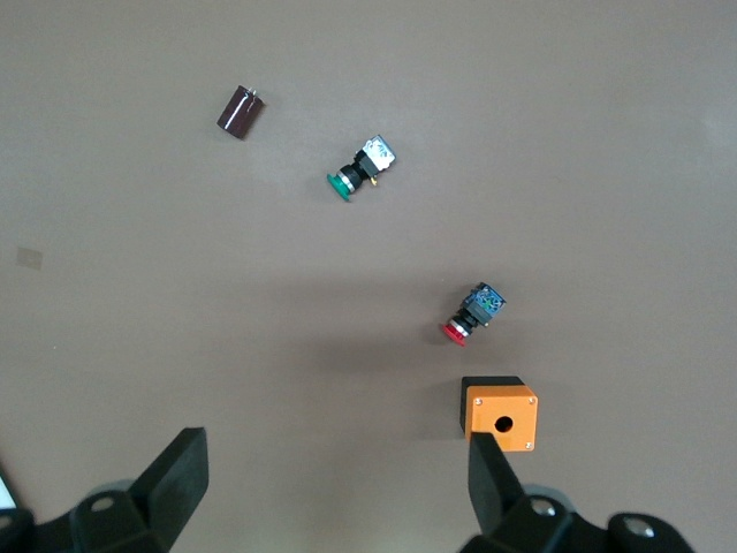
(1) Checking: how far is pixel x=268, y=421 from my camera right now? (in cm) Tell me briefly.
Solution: Roughly 59.0 cm.
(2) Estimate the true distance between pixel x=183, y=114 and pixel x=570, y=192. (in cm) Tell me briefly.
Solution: Roughly 47.2 cm.
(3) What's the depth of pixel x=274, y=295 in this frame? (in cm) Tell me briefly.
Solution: Roughly 55.9 cm.
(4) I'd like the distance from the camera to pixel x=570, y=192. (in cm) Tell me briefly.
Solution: Approximately 54.3 cm.
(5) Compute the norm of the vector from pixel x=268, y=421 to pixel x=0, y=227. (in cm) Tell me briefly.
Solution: Just about 40.7 cm.
